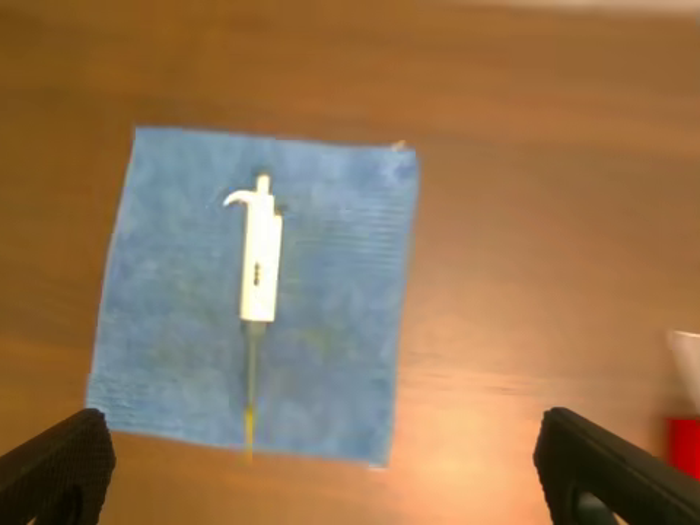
point (616, 169) camera distance: 0.48 m
point (339, 350) camera range: 0.45 m
point (22, 101) distance to camera: 0.46 m
